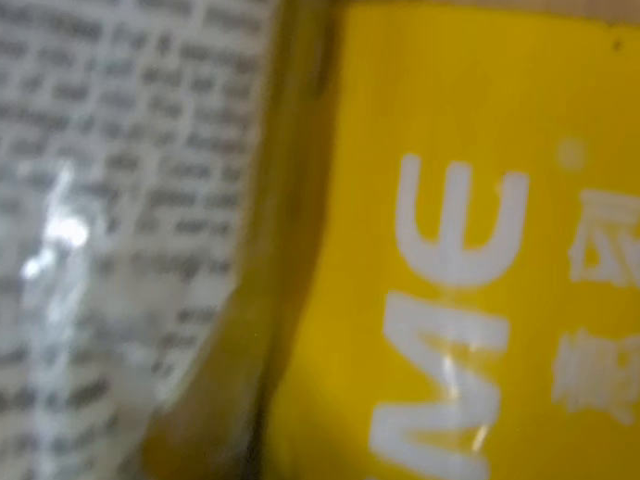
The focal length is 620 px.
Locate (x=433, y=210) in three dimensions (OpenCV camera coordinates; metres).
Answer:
(0.012, -0.003, 0.063)

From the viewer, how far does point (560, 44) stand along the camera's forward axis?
5.4 centimetres

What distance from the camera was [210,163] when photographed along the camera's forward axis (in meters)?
0.073

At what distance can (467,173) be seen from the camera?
61 mm

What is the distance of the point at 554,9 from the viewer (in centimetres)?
5.5

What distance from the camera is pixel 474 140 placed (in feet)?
0.197

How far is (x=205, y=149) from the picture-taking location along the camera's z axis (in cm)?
7.2

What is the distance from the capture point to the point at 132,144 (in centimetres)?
7.0

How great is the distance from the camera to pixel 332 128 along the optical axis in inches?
2.93

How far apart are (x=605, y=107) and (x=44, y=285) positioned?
55 mm

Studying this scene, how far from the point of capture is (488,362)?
6.1 centimetres

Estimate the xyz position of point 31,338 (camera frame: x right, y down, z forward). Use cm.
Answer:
(-2.5, 0.8, 7.2)

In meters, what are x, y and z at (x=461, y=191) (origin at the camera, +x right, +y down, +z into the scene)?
(0.014, -0.004, 0.061)
